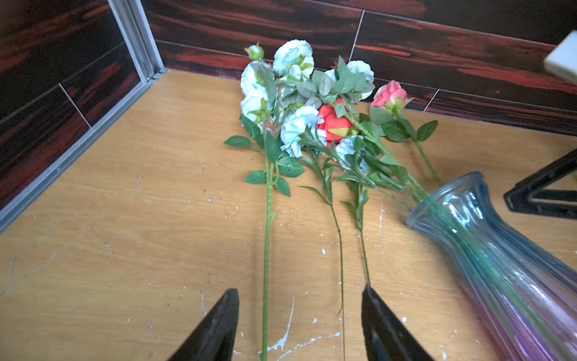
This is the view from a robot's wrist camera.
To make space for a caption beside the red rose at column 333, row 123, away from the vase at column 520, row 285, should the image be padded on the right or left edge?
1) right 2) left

2

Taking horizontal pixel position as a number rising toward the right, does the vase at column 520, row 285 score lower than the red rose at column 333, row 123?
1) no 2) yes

1

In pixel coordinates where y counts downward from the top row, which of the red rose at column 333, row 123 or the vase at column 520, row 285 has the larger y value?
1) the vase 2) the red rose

1

